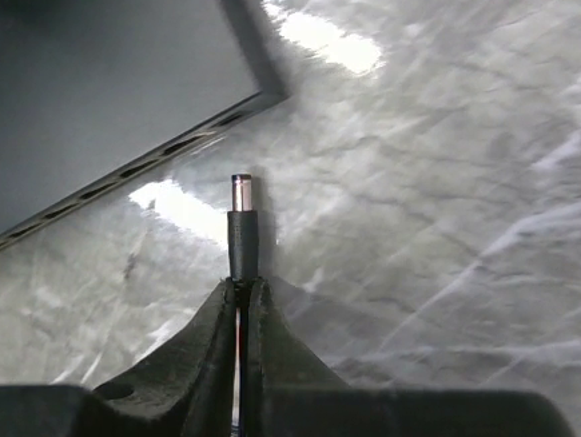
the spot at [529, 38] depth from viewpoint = 12.3 centimeters
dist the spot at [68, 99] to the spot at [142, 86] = 2.1 centimeters
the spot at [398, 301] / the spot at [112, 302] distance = 8.9 centimeters
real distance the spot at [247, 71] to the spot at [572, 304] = 9.6 centimeters
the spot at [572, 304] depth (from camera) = 13.1 centimeters
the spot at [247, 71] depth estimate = 11.6 centimeters
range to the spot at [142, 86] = 12.3 centimeters
